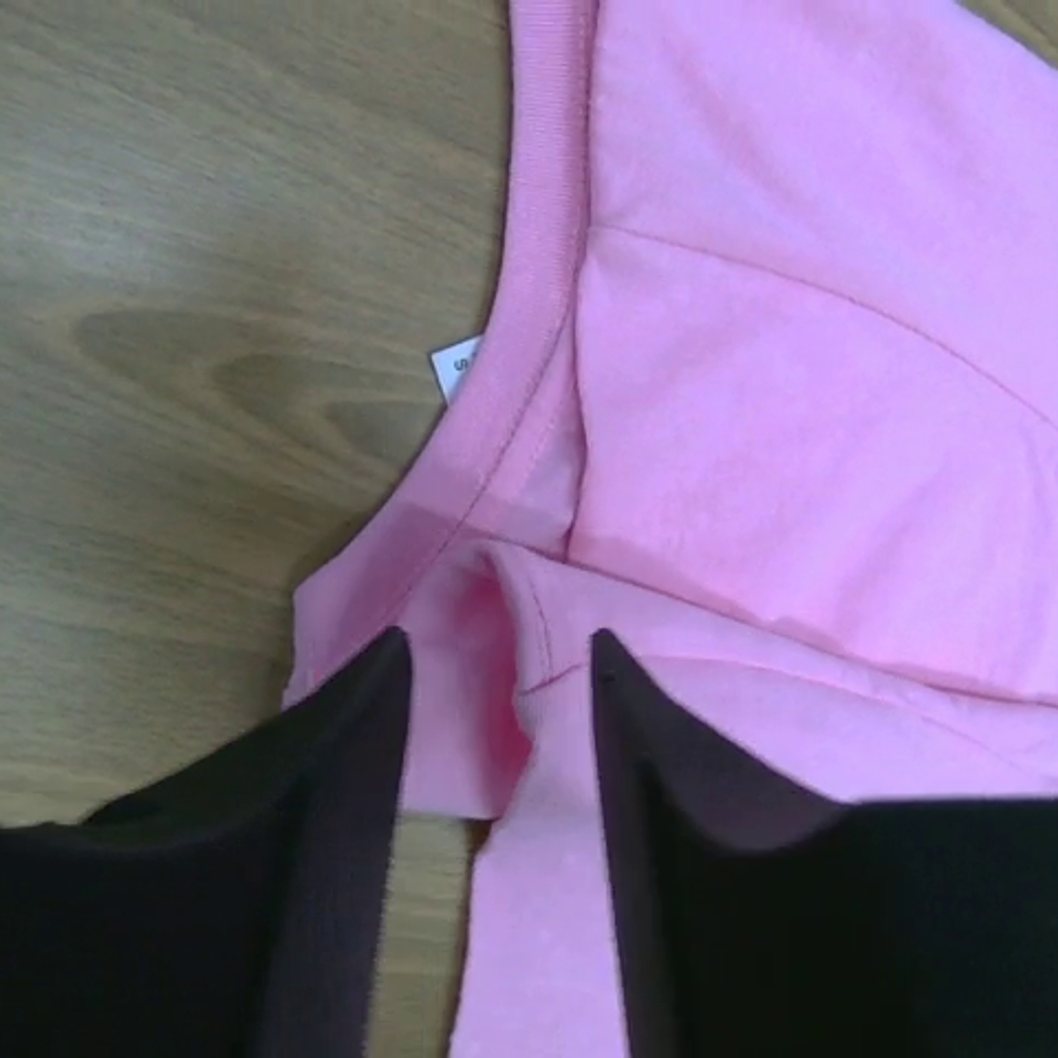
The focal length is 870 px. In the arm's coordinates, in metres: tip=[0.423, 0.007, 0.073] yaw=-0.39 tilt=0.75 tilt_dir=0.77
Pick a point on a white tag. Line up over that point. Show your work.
White tag: pixel (450, 362)
Where the gripper would land: (421, 578)
Error right in the picture ~ 0.007 m
Error up in the picture ~ 0.048 m
Picture right, in the arm's axes = (cos(yaw), sin(yaw)) = (cos(-0.39), sin(-0.39)) = (0.925, -0.380)
Picture up, in the arm's axes = (-sin(yaw), cos(yaw)) = (0.380, 0.925)
Move = error right * picture right + error up * picture up = 0.007 * (0.925, -0.380) + 0.048 * (0.380, 0.925) = (0.025, 0.042) m
Goal = tip + move = (0.423, 0.007) + (0.025, 0.042) = (0.448, 0.049) m
Length of the move = sqrt(0.025**2 + 0.042**2) = 0.049 m
Lined up to begin with (within 0.02 m)? 0.049 >= 0.02, so no
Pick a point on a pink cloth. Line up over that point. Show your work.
Pink cloth: pixel (843, 408)
Where the gripper would land: (421, 578)
Error right in the picture ~ 0.113 m
Error up in the picture ~ 0.037 m
Picture right, in the arm's axes = (cos(yaw), sin(yaw)) = (cos(-0.39), sin(-0.39)) = (0.925, -0.380)
Picture up, in the arm's axes = (-sin(yaw), cos(yaw)) = (0.380, 0.925)
Move = error right * picture right + error up * picture up = 0.113 * (0.925, -0.380) + 0.037 * (0.380, 0.925) = (0.119, -0.009) m
Goal = tip + move = (0.423, 0.007) + (0.119, -0.009) = (0.542, -0.002) m
Length of the move = sqrt(0.119**2 + (-0.009)**2) = 0.119 m
Lined up to begin with (within 0.02 m)? 0.119 >= 0.02, so no
